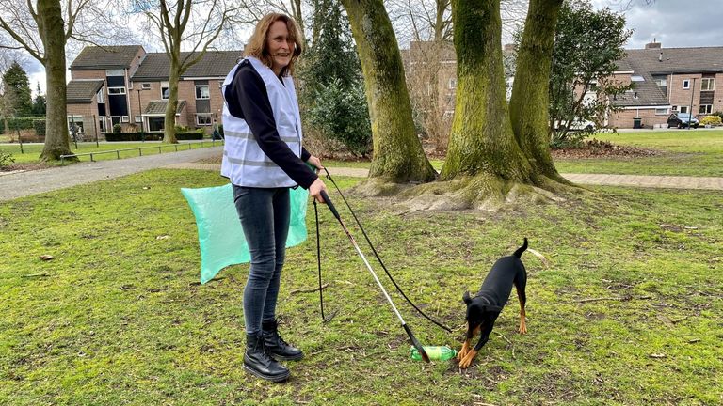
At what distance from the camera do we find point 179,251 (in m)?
5.60

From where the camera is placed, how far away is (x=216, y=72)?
52.6 meters

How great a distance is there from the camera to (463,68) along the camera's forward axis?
7512 mm

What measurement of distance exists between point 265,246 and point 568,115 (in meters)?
18.0

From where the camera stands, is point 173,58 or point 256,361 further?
point 173,58

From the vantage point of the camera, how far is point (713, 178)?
35.0 ft

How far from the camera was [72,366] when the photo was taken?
2.97 m

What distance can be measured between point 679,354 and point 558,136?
17.6 meters

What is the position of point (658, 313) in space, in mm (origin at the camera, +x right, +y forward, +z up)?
(2180, 3592, -812)

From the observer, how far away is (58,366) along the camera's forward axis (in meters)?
2.97

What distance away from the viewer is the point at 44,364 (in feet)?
9.86

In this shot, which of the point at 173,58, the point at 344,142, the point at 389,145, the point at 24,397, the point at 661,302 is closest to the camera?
the point at 24,397

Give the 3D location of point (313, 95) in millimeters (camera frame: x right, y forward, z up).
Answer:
(-1910, 19656, 4330)

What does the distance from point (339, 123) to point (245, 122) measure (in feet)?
47.5

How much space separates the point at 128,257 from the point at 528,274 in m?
4.18

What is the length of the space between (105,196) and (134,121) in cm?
4931

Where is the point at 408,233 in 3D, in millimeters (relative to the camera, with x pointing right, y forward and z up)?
(584, 6129, -383)

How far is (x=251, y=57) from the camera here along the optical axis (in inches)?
104

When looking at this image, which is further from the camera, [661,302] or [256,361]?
[661,302]

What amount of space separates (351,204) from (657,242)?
422 cm

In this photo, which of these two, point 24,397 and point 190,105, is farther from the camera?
point 190,105

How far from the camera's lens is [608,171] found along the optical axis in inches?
493

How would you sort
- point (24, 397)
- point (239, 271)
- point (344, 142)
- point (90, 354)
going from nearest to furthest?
point (24, 397) < point (90, 354) < point (239, 271) < point (344, 142)
